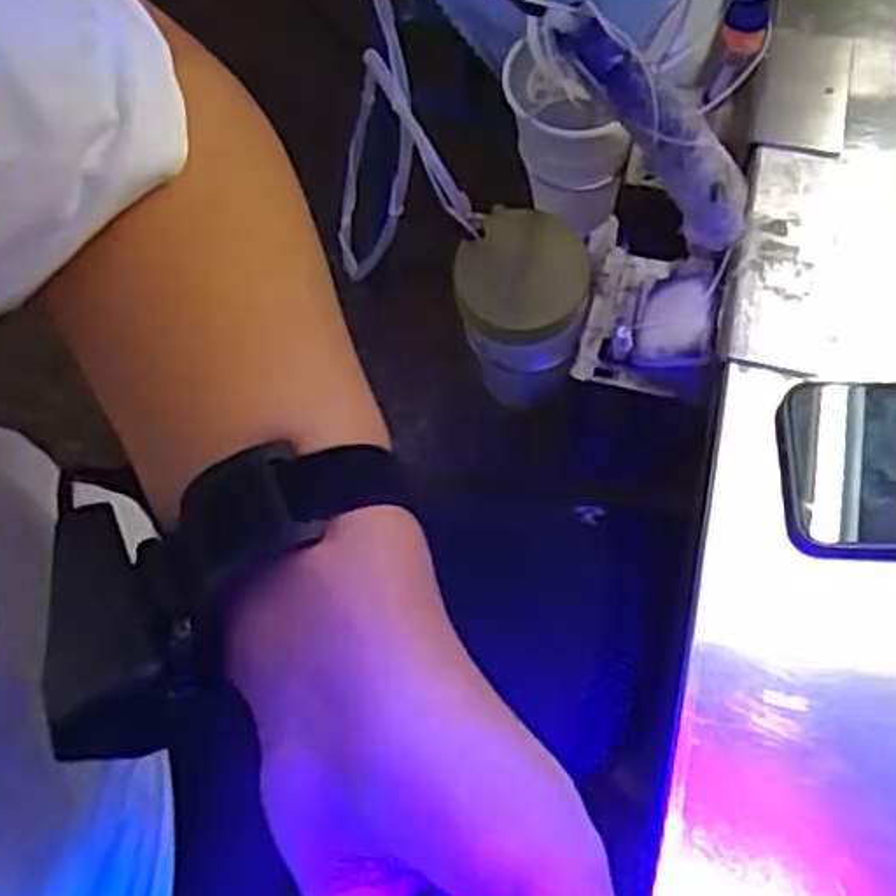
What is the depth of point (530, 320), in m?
0.557
